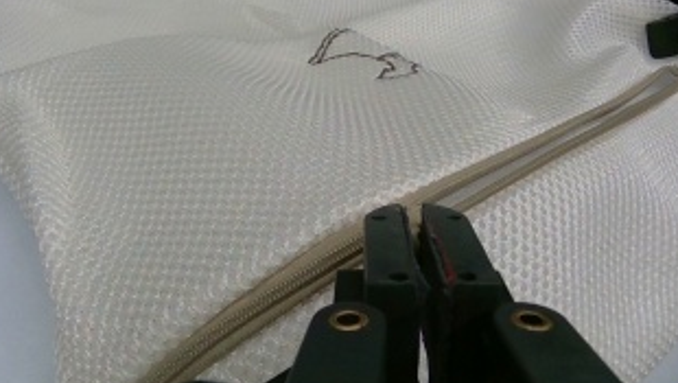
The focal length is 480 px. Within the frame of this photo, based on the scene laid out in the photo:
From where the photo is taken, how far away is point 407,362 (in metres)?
0.08

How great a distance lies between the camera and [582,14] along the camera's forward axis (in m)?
0.31

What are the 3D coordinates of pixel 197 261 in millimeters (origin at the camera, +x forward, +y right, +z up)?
(144, -42, -21)

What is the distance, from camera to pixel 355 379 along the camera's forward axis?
0.06 m

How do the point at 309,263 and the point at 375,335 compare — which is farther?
the point at 309,263

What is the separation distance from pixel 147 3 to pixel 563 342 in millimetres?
346

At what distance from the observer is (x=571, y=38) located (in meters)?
0.30

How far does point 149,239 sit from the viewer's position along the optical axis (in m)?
0.16

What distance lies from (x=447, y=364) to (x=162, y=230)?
0.12 meters

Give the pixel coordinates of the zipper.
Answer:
(558, 130)

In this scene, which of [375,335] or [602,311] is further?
[602,311]

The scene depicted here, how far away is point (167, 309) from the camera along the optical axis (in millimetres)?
128

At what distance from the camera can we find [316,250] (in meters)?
0.14

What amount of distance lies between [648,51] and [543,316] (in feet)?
0.98

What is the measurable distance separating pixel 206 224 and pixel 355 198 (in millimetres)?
51

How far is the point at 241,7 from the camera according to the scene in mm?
348

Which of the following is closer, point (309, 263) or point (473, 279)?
point (473, 279)

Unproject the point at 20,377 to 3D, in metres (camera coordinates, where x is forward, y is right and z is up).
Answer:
(0.165, -0.109, -0.064)
